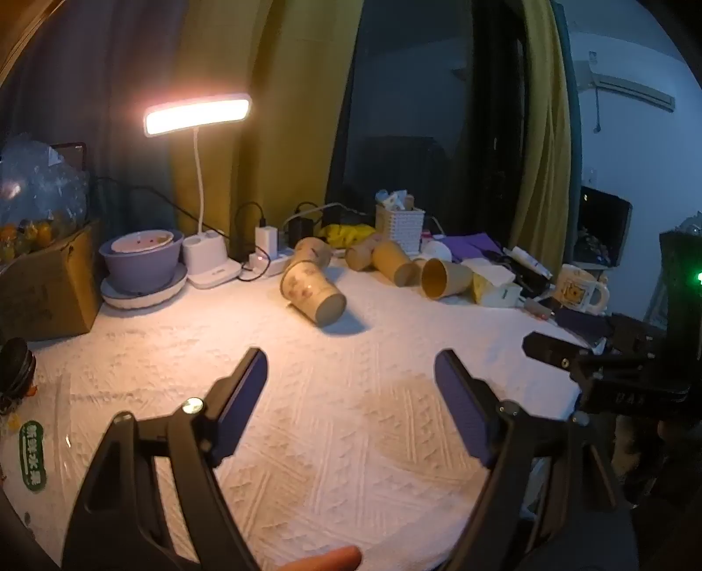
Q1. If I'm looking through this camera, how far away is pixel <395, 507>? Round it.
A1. Around 15 cm

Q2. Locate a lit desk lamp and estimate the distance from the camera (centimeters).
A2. <198, 115>, 27 cm

